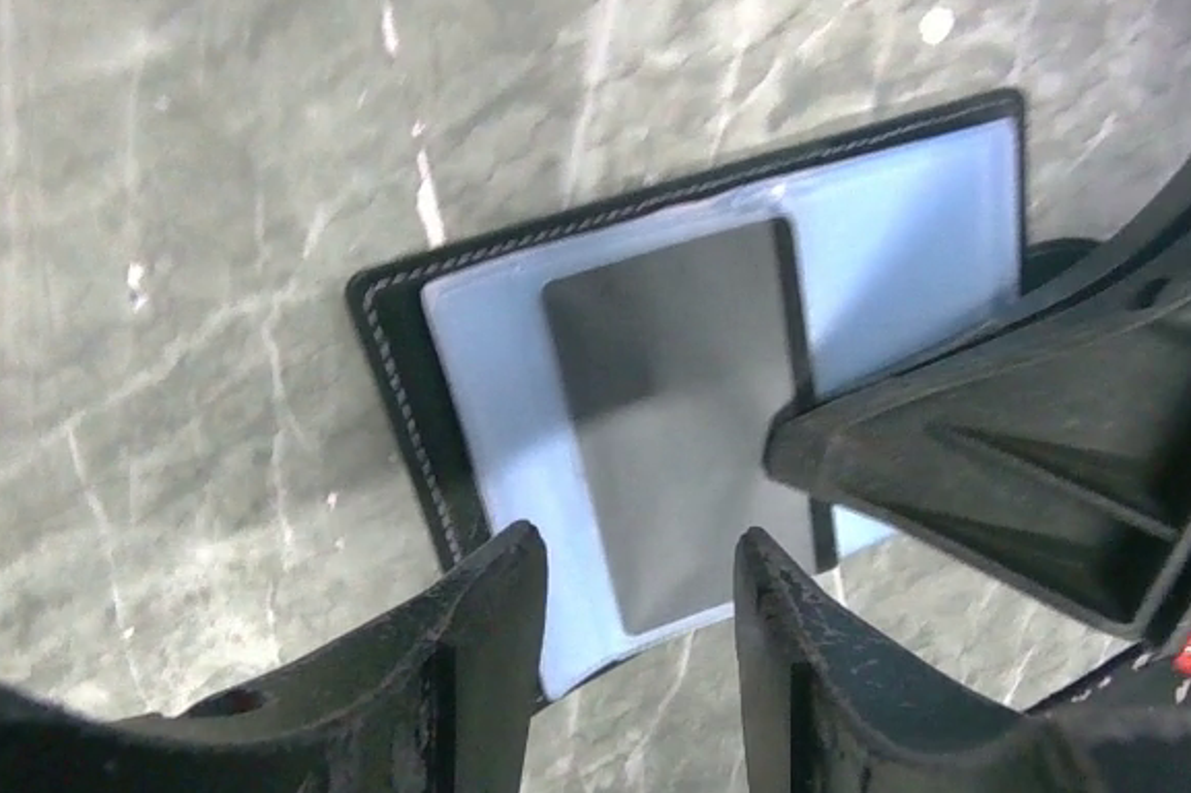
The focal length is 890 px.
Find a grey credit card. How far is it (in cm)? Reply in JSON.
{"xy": [678, 321], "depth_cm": 18.1}
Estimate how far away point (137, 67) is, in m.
0.131
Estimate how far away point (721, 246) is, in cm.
18.1
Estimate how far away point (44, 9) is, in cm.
12.4
